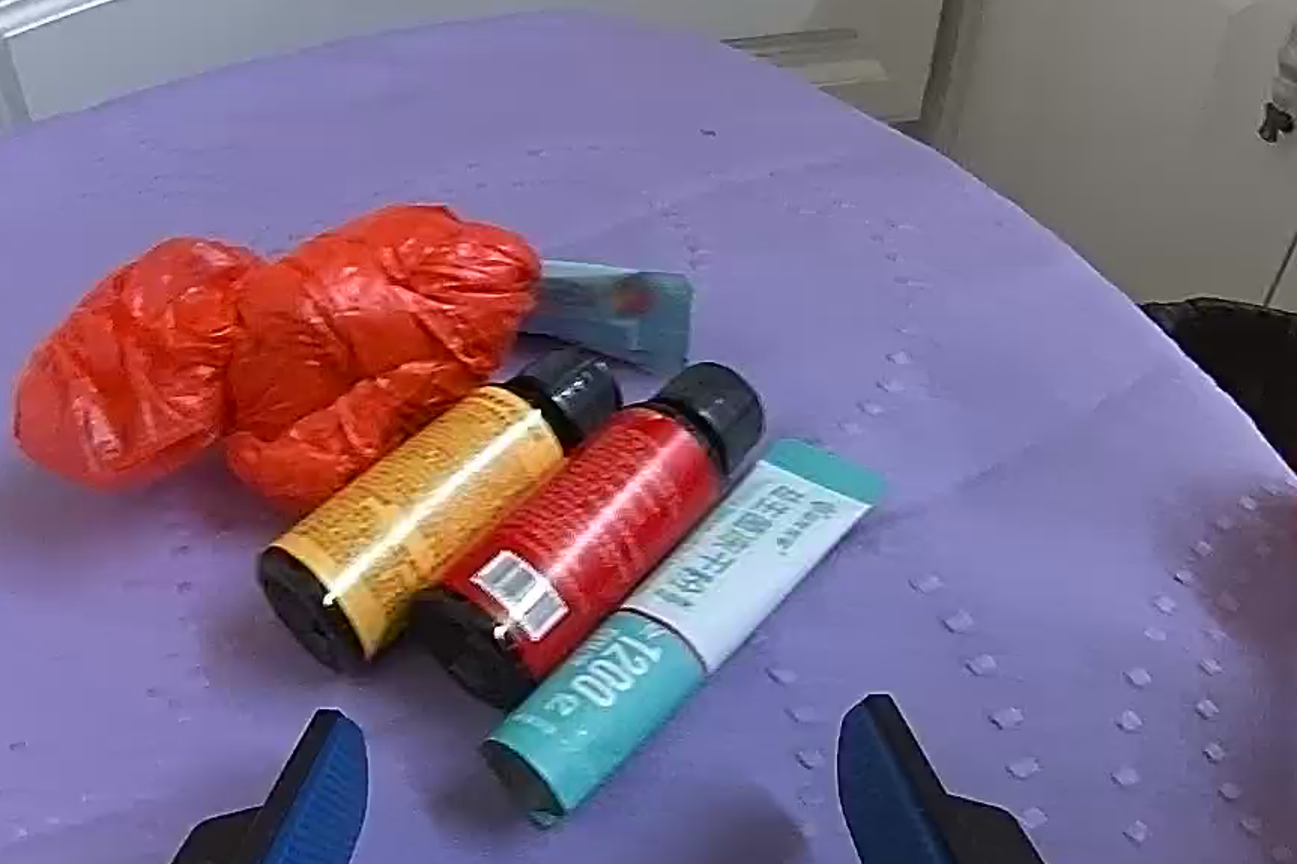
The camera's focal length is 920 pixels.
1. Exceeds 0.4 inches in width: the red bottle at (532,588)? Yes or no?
yes
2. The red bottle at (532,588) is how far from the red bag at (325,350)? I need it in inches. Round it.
distance from the red bag at (325,350) to the red bottle at (532,588) is roughly 2 inches
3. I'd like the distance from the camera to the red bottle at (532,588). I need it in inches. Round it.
In this image, the depth of the red bottle at (532,588) is roughly 5 inches.
